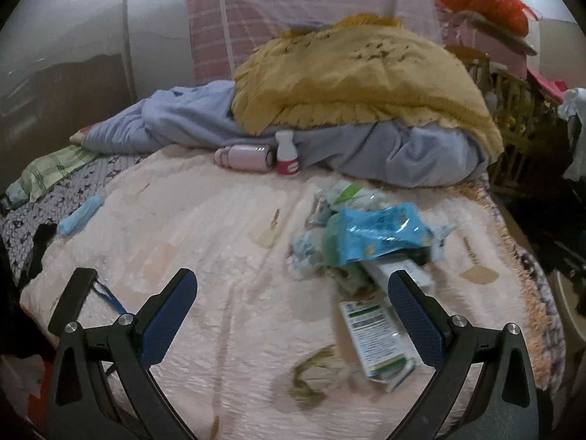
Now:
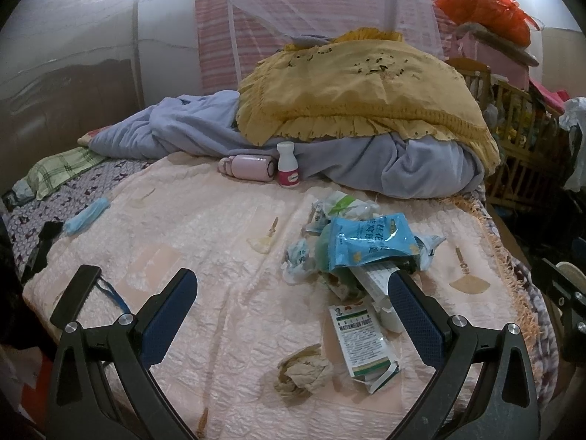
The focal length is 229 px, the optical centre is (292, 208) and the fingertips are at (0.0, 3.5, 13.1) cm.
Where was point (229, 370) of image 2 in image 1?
[239, 376]
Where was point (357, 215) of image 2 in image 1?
[364, 205]
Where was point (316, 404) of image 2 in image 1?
[332, 406]
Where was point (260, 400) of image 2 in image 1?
[274, 405]
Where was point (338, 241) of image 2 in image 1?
[348, 234]
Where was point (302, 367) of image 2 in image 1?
[318, 370]
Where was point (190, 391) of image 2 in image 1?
[199, 399]
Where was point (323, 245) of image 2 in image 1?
[330, 238]
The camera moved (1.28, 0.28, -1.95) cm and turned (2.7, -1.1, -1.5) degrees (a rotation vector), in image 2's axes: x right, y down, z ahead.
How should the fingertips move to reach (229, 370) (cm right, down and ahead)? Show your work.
In image 1: (239, 376)
Lens distortion: noticeable, but triangulation still works here
Corrected for the turn = (239, 376) rotated by (-2.7, 1.1, 1.5) degrees = (237, 391)
Parallax in y = 391 - 370 = 21 px
Pixels from centre = 391 - 208 = 183 px
Depth = (focal length · move down - pixels from centre · move ahead) / parallax = (229 · 0.28 - 183 · (-1.95)) / 21 = (64.12 - (-356.85)) / 21 = 420.97 / 21 = 20.0 cm
Right of the camera ≈ -7.0 cm
Down from the camera ≈ 18.1 cm
From the fingertips = (right, down, depth) - fingertips = (-7.0, 18.1, 20.0) - (0.0, 3.5, 13.1) = (-7.0, 14.6, 6.9) cm
Is that point where the fingertips would close? no
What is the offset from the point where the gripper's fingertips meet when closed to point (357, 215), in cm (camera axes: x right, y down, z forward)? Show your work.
In image 1: (364, 205)
Lens distortion: small
Corrected for the turn = (364, 205) rotated by (-2.7, 1.1, 1.5) degrees = (369, 218)
Parallax in x = 369 - 357 = 12 px
Pixels from centre = 369 - 292 = 77 px
Depth = (focal length · move right - pixels from centre · move ahead) / parallax = (229 · 1.28 - 77 · (-1.95)) / 12 = (293.12 - (-150.15)) / 12 = 443.27 / 12 = 36.9 cm
Right of the camera ≈ 10.8 cm
Down from the camera ≈ 1.1 cm
From the fingertips = (right, down, depth) - fingertips = (10.8, 1.1, 36.9) - (0.0, 3.5, 13.1) = (10.8, -2.4, 23.8) cm
Is that point where the fingertips would close? no
